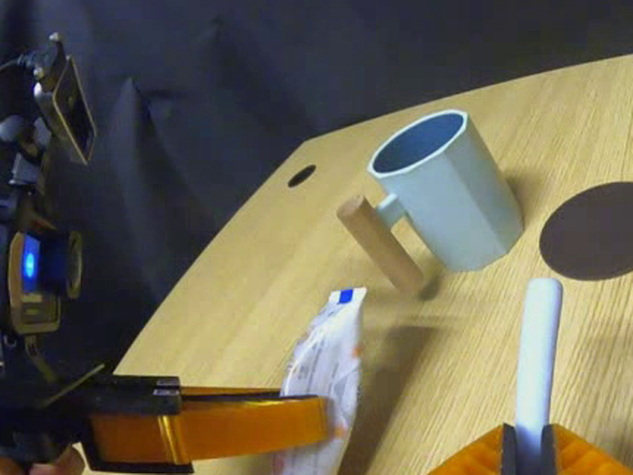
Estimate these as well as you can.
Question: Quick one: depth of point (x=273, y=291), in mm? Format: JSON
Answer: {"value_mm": 472}

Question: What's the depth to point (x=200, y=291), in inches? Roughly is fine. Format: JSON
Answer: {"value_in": 24}

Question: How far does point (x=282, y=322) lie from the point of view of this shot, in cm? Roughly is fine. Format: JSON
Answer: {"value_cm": 42}

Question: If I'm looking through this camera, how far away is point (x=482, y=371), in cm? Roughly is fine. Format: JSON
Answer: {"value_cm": 24}

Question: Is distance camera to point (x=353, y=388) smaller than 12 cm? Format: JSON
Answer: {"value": false}

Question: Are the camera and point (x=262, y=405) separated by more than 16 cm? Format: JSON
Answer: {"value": true}

